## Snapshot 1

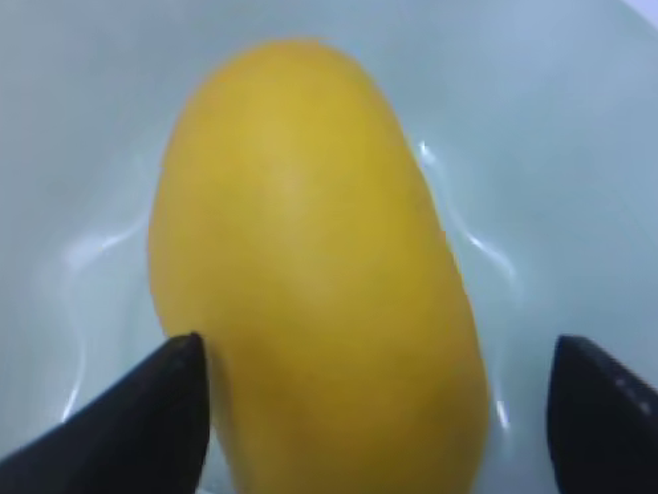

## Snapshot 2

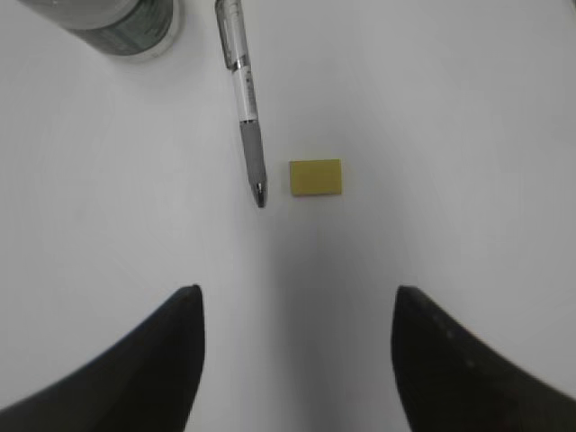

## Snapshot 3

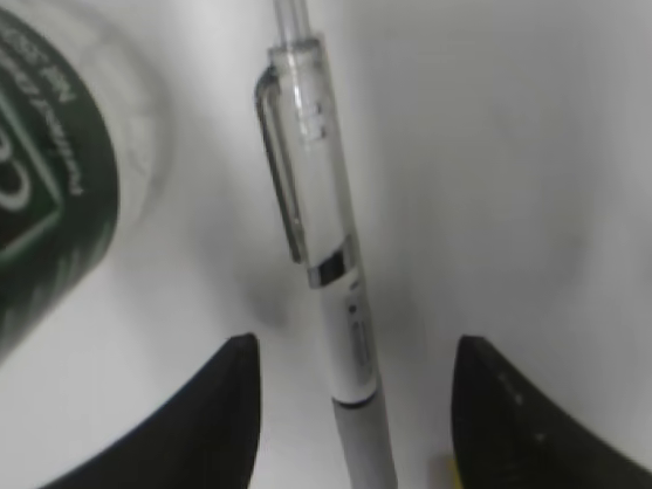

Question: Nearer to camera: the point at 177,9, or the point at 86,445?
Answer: the point at 177,9

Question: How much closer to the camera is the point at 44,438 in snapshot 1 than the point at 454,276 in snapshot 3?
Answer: 0.051 m

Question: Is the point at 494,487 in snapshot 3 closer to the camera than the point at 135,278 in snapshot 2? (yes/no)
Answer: yes

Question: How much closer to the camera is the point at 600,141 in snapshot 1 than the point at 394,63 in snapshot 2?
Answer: 0.132 m

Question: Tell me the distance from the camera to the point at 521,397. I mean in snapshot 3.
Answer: 0.091 m

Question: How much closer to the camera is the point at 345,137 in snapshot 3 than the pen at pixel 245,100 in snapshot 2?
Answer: 0.144 m

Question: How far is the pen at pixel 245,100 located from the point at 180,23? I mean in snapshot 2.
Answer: 0.062 m

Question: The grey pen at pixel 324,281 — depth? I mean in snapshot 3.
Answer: 0.132 m

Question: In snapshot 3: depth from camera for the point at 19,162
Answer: 0.077 m

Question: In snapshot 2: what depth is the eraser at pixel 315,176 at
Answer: 0.274 m

